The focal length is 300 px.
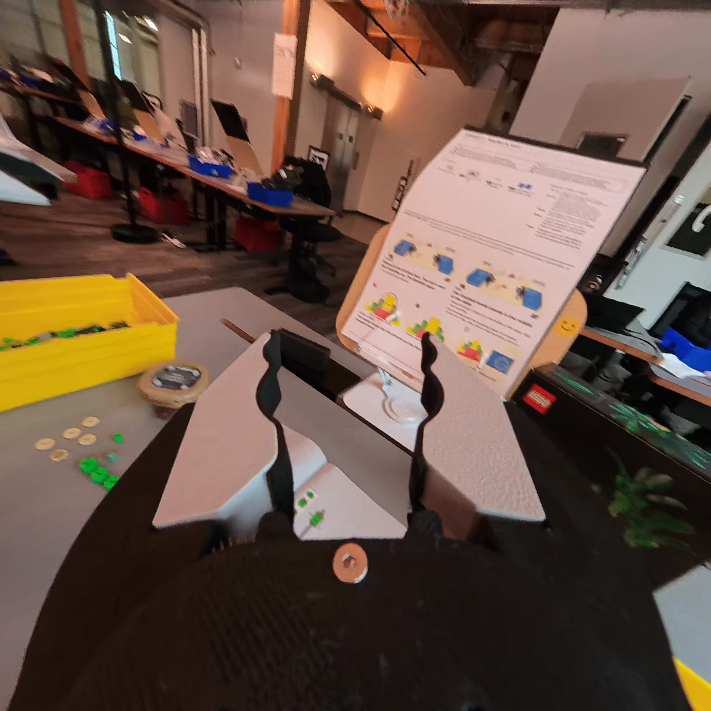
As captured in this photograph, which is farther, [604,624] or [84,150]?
[84,150]

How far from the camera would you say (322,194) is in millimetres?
3193

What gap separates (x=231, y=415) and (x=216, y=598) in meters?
0.05

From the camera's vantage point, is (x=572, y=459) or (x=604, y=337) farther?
(x=604, y=337)

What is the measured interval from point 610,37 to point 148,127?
4.58m

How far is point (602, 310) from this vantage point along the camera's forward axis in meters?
1.30

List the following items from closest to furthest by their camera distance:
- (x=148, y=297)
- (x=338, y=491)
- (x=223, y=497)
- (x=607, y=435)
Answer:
1. (x=223, y=497)
2. (x=607, y=435)
3. (x=338, y=491)
4. (x=148, y=297)

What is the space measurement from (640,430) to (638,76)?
459.1cm

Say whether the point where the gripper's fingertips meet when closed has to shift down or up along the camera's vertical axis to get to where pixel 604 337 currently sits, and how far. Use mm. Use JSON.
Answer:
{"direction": "up", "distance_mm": 66}

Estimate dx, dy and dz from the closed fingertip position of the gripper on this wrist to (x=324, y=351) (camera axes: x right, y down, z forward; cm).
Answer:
(-6.5, 0.6, 48.7)

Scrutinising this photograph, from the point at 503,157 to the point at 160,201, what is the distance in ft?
12.79

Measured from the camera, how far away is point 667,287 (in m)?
3.18

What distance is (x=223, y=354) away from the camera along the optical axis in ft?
2.10

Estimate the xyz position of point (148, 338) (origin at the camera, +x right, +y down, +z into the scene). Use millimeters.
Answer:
(-354, -29, 510)

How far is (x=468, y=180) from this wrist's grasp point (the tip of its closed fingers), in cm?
44.6

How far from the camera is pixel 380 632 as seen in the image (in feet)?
0.14

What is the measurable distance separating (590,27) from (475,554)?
5.03 m

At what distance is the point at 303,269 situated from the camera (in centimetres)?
256.6

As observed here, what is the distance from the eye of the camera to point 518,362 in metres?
0.42

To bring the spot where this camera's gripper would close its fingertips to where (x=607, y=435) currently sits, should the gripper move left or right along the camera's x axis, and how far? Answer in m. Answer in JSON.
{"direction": "right", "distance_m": 0.243}

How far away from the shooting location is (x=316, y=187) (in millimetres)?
3130

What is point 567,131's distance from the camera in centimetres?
332.9

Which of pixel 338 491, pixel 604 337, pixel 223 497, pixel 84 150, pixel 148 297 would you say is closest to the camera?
pixel 223 497

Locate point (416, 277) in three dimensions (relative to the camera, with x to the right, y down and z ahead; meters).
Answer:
(0.099, -0.128, 0.488)

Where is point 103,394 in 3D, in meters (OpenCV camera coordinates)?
(-0.410, 0.063, 0.484)

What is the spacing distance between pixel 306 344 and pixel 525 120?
14.815ft
